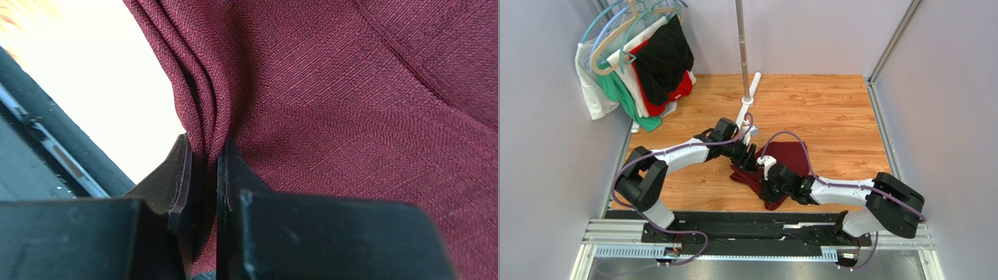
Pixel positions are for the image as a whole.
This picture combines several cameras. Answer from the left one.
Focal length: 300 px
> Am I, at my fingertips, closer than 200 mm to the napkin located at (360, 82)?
Yes.
